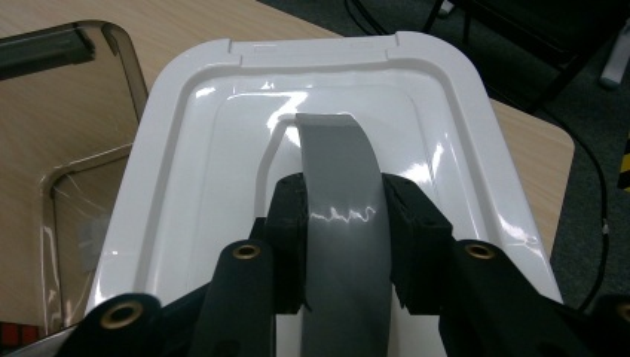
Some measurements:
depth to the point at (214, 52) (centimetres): 17.7
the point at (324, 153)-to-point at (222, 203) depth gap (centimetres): 4.3
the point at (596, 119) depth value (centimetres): 119.9
